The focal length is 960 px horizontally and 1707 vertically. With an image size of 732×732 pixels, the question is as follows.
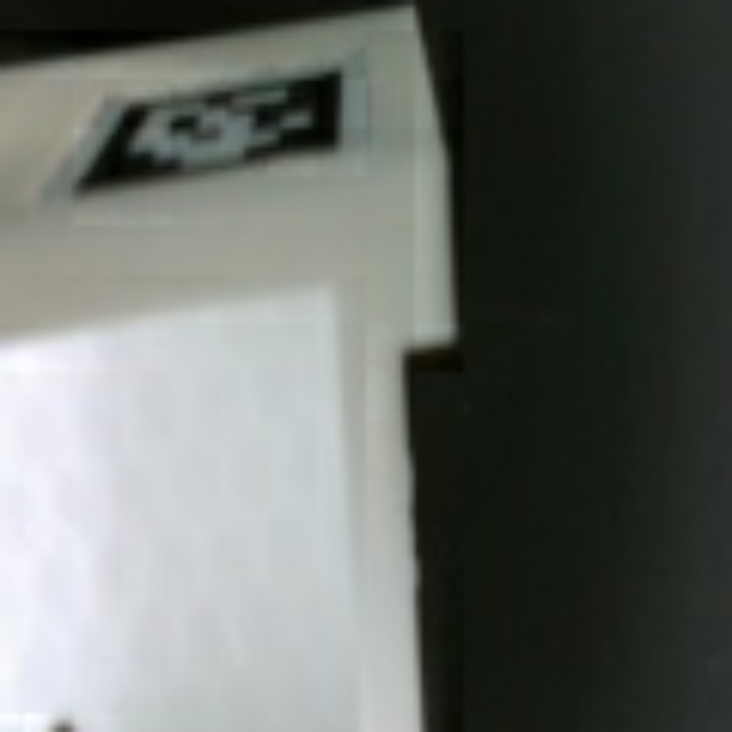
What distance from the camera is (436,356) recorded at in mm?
115

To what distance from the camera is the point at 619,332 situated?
11.5cm

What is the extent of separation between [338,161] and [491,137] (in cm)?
4.4

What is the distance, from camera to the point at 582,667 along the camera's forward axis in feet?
0.40

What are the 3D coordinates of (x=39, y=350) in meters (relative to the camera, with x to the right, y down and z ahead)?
(-0.037, -0.001, 0.113)

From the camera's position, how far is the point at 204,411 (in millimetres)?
115

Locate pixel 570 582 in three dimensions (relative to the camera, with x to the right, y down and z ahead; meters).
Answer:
(0.026, 0.015, 0.121)

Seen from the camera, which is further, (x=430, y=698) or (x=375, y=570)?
(x=430, y=698)

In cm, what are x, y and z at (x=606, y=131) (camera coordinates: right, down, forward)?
(2.8, -1.5, 11.0)

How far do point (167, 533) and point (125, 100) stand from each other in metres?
0.04

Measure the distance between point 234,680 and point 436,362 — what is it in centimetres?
3.4

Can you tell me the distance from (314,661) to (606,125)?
0.05m

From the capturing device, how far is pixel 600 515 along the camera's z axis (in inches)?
4.70

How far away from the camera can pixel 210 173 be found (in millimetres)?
73

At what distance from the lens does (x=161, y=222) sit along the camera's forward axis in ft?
0.22

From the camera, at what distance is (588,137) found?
0.362 feet

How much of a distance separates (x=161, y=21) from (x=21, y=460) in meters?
0.03

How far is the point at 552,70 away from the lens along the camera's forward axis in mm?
109

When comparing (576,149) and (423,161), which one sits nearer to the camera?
(423,161)
